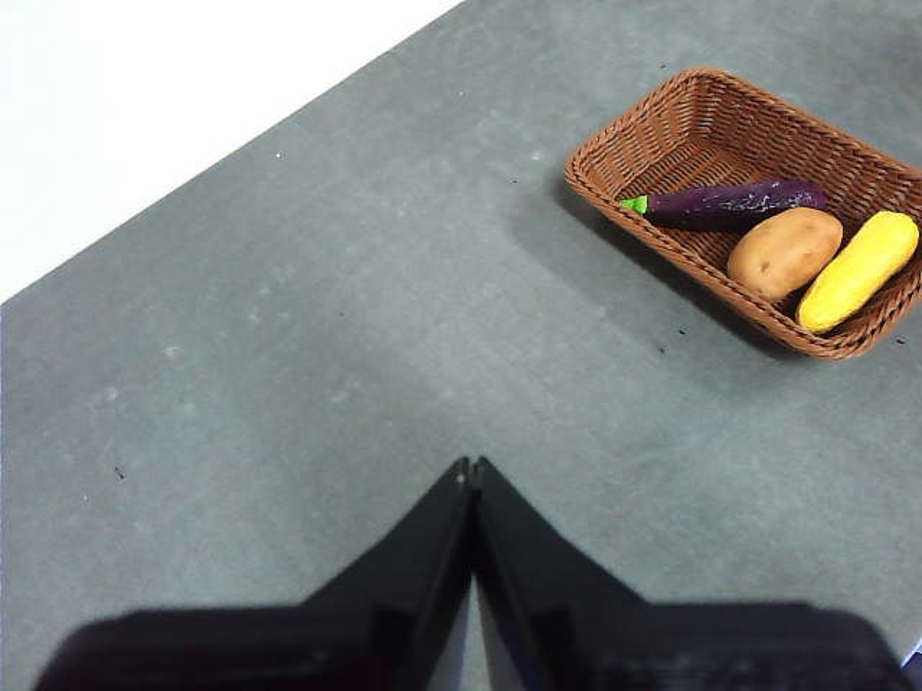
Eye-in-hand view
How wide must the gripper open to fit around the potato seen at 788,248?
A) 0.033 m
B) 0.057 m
B) 0.057 m

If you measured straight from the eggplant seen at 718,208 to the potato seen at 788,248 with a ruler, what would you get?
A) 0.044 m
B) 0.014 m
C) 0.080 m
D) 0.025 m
C) 0.080 m

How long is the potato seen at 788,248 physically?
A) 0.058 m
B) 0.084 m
B) 0.084 m

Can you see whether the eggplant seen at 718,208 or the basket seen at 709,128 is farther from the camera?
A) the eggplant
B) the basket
B) the basket

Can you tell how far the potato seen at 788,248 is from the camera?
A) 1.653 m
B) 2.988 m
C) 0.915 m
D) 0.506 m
D) 0.506 m

